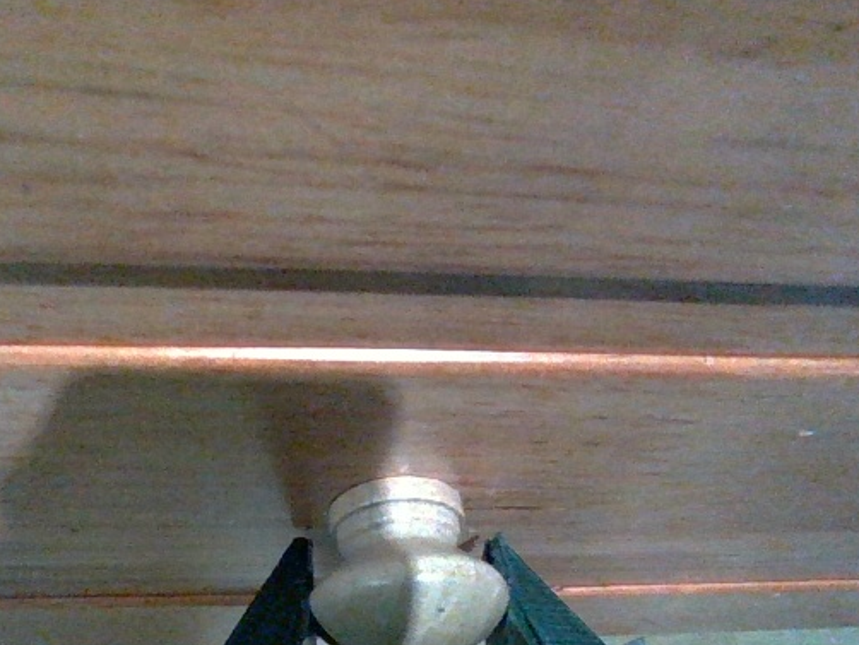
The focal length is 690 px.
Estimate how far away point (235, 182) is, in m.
0.05
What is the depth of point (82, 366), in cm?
6.4
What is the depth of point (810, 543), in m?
0.12
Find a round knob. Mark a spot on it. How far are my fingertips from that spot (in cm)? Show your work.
Where the fingertips would meet: at (396, 561), depth ≈ 10.2 cm
Round knob: at (408, 599), depth ≈ 7.5 cm
Forward = object depth - fingertip depth = 7.5 - 10.2 = -2.7 cm
Right of the fingertips ≈ -0.1 cm
Down from the fingertips ≈ -0.1 cm
Straight-line distance = √(forward² + right² + down²) = √((-2.7)² + (-0.1)² + (-0.1)²) = 2.7 cm
